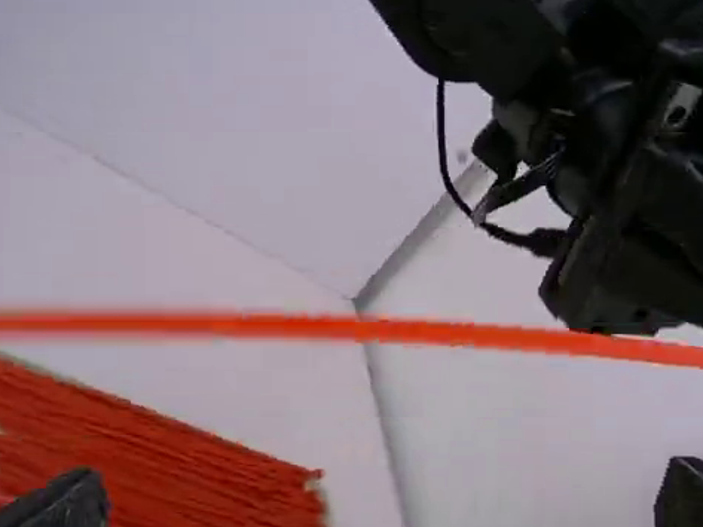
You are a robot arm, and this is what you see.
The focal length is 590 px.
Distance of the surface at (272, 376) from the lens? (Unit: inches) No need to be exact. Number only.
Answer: 27
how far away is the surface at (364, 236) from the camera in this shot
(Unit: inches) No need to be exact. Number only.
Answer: 37
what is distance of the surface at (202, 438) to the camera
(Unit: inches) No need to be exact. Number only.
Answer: 21
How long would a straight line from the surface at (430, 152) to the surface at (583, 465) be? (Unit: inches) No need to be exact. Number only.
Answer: 20
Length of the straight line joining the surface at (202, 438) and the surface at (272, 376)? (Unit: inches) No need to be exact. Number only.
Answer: 7
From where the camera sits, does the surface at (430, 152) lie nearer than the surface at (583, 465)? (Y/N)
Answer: N.
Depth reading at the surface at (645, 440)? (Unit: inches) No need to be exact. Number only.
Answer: 20
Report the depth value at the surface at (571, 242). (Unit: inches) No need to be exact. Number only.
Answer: 8
